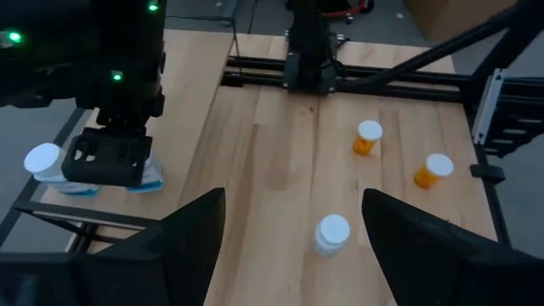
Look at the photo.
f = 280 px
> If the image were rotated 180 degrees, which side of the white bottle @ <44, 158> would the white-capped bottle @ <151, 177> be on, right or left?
left
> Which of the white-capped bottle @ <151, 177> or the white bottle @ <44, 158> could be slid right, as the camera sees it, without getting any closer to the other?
the white-capped bottle
